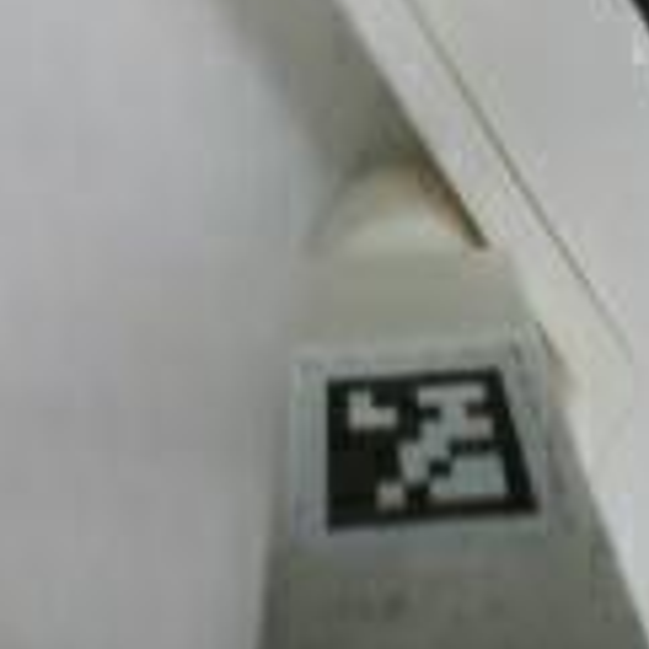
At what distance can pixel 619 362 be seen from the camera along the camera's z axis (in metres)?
0.122

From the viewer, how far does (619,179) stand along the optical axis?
0.389 ft

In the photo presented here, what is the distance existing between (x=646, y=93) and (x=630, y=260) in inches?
0.53

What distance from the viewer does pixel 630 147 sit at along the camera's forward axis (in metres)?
0.118

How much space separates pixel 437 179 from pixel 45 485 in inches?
3.03

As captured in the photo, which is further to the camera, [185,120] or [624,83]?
[185,120]

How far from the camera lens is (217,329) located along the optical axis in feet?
0.494

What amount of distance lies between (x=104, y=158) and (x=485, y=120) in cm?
6.6

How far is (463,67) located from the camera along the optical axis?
0.384ft

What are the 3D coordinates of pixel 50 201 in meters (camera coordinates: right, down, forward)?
(-0.046, -0.012, 0.148)

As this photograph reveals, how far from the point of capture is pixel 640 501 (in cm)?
12.5

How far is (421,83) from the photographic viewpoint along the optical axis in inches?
4.61

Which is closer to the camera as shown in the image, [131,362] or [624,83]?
[624,83]

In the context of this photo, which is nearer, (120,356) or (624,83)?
(624,83)

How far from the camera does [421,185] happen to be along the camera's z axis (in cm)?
13.1

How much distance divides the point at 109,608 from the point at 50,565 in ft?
0.037

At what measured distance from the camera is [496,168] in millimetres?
119

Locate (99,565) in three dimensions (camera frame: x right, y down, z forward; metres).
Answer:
(-0.041, 0.025, 0.158)

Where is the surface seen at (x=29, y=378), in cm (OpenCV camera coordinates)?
(-5.1, 0.5, 15.3)

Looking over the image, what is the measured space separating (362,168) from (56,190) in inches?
2.04

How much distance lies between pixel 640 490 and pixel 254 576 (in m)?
0.070
